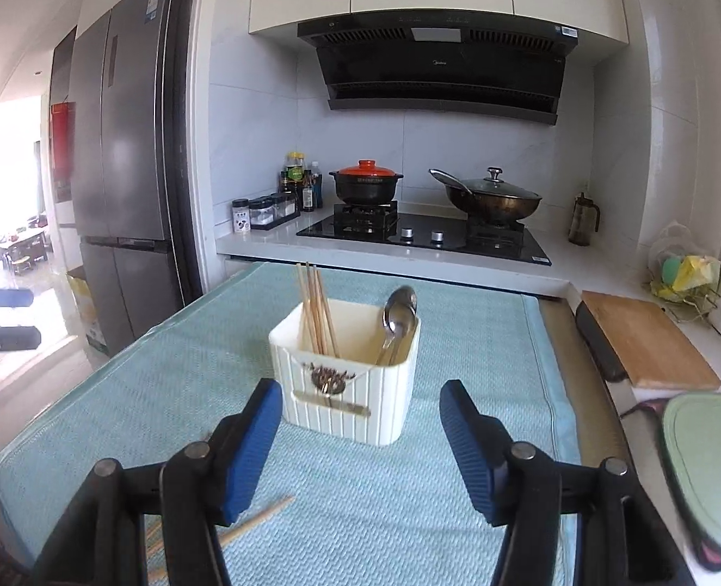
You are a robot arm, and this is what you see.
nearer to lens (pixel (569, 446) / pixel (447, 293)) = pixel (569, 446)
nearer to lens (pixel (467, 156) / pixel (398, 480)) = pixel (398, 480)
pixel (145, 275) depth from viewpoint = 110 cm
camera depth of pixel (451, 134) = 118 cm
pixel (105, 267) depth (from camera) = 121 cm
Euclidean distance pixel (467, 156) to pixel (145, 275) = 134 cm
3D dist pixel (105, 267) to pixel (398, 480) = 154 cm
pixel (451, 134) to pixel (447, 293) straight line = 76 cm
